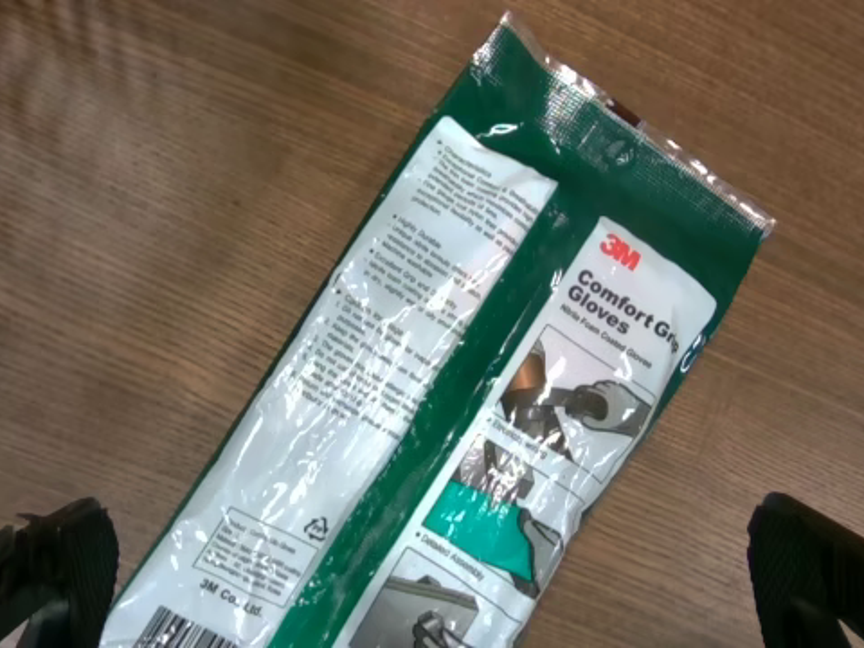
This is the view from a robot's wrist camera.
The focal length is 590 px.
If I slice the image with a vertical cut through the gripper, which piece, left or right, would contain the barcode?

Left

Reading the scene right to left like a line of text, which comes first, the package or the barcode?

The package

